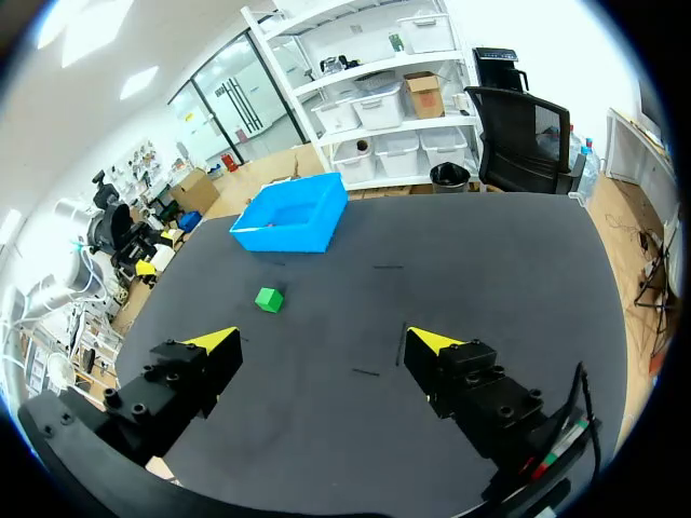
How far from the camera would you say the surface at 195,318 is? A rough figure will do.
About 17 in
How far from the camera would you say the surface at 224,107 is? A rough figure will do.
About 122 in
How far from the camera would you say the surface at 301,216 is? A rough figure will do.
About 21 in
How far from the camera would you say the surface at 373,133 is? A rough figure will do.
About 50 in
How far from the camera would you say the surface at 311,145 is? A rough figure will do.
About 117 in
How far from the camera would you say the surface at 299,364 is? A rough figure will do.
About 11 in
